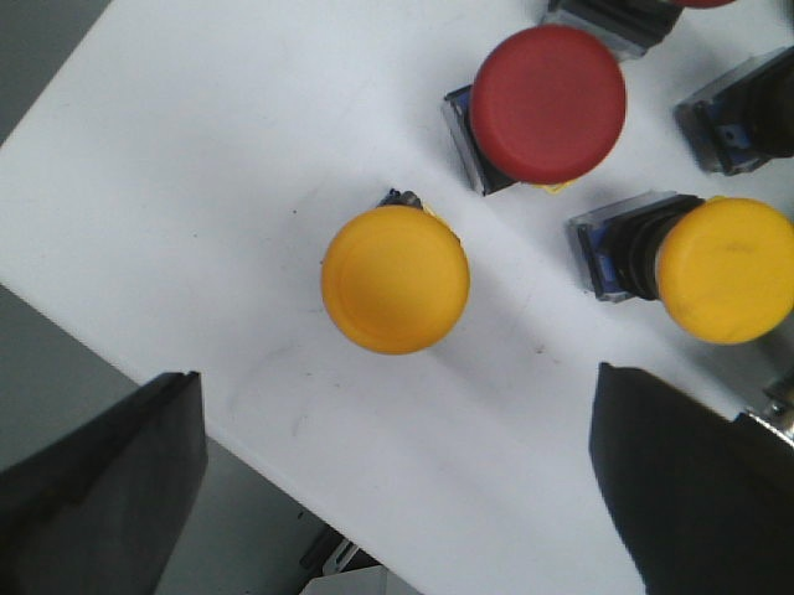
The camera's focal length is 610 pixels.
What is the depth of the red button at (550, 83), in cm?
14.3
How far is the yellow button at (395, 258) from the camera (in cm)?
15.8
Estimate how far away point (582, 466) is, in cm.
24.2
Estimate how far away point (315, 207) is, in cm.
22.3
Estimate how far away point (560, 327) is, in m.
0.23
